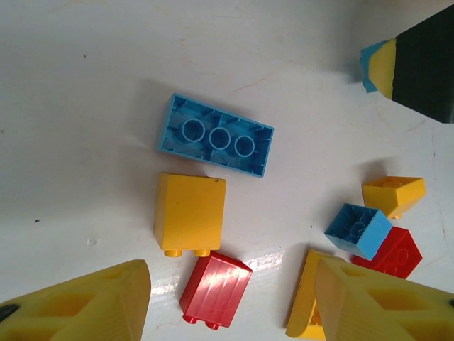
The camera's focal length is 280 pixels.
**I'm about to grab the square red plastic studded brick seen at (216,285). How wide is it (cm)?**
That'd be about 3.5 cm.

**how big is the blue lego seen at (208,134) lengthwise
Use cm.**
6.3 cm, roughly.

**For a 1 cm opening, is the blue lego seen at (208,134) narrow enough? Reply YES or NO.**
NO.

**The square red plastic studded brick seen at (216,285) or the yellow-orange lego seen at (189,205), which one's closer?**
The yellow-orange lego is the nearer one.

